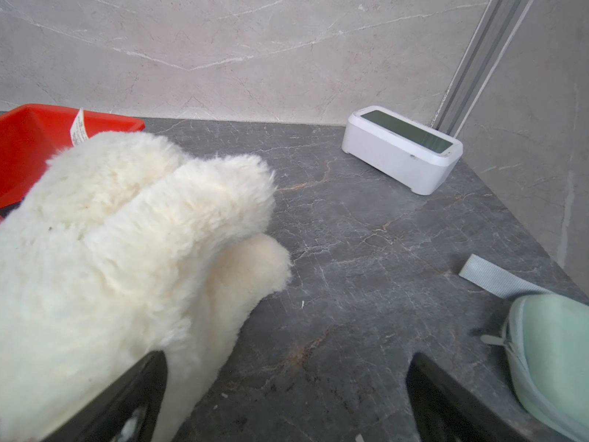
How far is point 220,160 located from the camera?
0.394ft

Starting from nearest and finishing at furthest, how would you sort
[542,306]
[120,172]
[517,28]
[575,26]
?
[120,172], [542,306], [575,26], [517,28]

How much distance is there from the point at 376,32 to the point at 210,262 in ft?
1.340

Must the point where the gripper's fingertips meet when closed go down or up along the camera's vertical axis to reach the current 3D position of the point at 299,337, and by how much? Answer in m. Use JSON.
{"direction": "down", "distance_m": 0.030}

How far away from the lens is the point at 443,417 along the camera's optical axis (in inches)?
3.06

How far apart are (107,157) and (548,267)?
370 millimetres

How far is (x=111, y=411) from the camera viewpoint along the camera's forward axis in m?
0.063

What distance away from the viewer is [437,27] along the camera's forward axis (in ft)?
1.204

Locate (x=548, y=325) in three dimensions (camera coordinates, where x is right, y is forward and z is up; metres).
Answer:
(0.167, 0.166, -0.064)

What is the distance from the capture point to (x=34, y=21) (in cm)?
32.4

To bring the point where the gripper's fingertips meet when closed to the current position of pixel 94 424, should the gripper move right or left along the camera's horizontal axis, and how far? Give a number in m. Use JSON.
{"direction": "left", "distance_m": 0.045}

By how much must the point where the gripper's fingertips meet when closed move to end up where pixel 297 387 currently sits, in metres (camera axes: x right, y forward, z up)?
(0.004, 0.067, -0.051)

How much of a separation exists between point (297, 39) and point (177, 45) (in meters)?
0.173

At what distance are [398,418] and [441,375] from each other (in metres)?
0.103

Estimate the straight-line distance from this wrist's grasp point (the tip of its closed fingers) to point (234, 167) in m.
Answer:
0.080

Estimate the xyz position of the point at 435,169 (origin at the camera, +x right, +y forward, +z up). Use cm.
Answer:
(15.6, 27.6, 5.3)

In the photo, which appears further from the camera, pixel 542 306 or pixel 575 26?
pixel 575 26

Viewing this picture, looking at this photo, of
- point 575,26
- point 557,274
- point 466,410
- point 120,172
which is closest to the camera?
point 466,410

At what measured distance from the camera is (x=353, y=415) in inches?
6.08

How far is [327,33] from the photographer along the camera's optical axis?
0.361m

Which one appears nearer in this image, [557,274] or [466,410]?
[466,410]

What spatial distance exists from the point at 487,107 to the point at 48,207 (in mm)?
523

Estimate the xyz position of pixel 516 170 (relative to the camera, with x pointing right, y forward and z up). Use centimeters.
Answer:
(31.1, 35.1, 6.6)

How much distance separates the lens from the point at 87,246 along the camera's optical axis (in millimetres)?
95

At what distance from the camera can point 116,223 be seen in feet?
0.326

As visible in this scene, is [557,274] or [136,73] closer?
[557,274]

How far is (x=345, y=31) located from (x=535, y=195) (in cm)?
33.5
